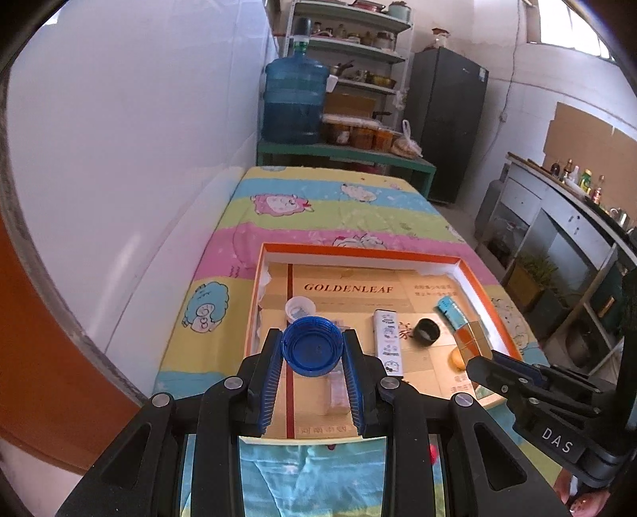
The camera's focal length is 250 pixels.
Would you say pixel 486,159 lies more than 400 centimeters from where the camera is?
Options: No | Yes
No
Calculate the distance from pixel 182,381 to pixel 212,368.
Options: 3.2 centimeters | 0.7 centimeters | 1.5 centimeters | 0.3 centimeters
3.2 centimeters
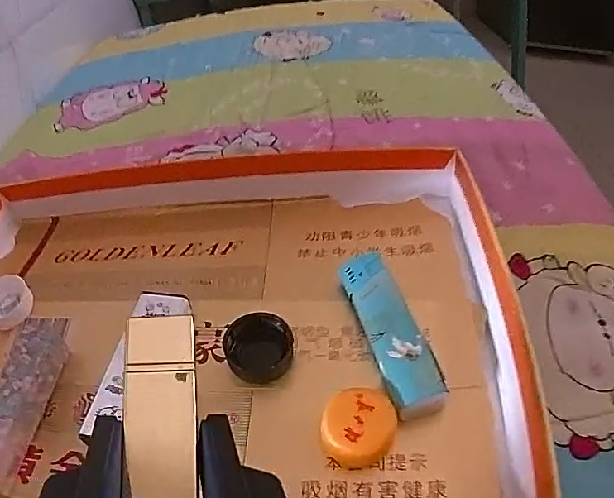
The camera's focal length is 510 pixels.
Would you say pixel 131,7 lies more than 40 centimeters from where the camera is?
Options: No | Yes
Yes
Calculate the distance from pixel 456,2 to pixel 395,210.
Options: 104.9 centimeters | 202.6 centimeters
202.6 centimeters
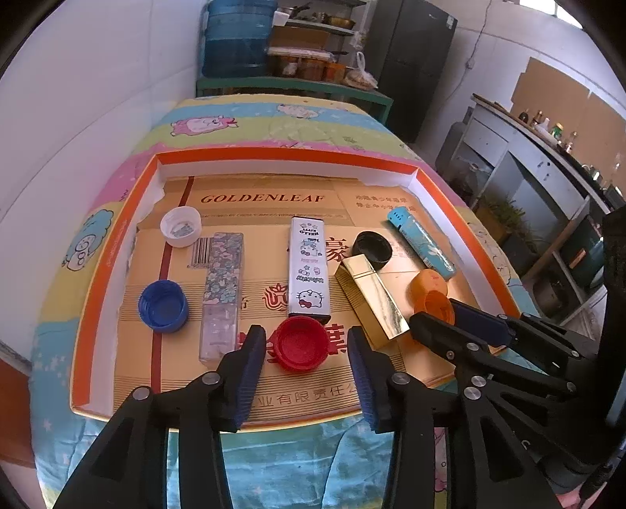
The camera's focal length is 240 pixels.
Would you say pixel 254,177 lies more than 17 centimeters from where the camera is?
Options: No | Yes
Yes
Calculate the distance from pixel 366,371 to pixel 335,381.
Options: 11.6 centimeters | 4.8 centimeters | 3.1 centimeters | 7.5 centimeters
4.8 centimeters
